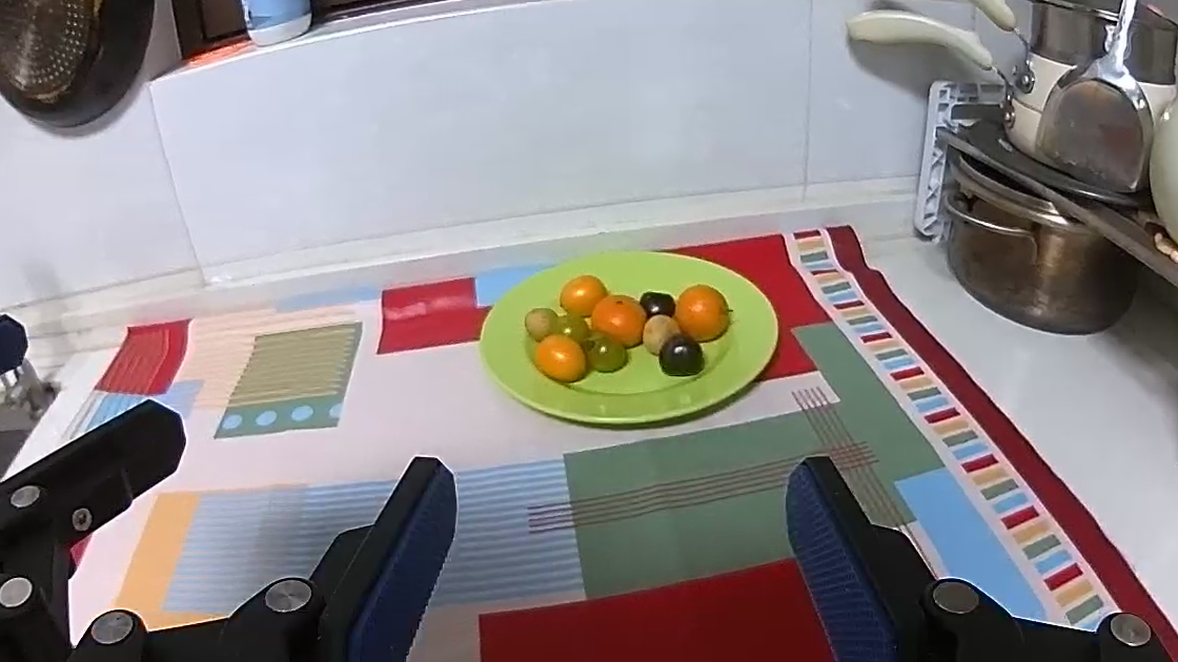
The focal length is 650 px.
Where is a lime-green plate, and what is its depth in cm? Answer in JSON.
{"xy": [723, 386], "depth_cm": 40.8}
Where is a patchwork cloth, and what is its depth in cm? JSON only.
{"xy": [665, 633], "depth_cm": 27.6}
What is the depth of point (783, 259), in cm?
56.6
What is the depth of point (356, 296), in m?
0.539
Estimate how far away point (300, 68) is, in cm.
45.6
